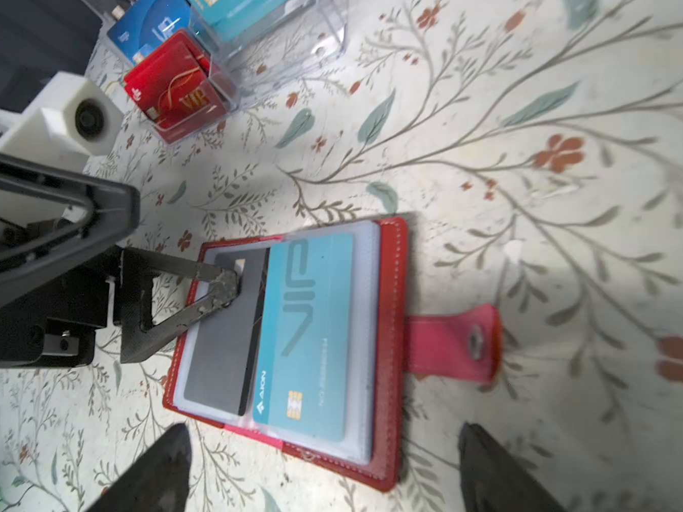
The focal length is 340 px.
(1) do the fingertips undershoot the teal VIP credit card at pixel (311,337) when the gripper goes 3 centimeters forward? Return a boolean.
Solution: True
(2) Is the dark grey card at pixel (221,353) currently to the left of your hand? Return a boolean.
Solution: True
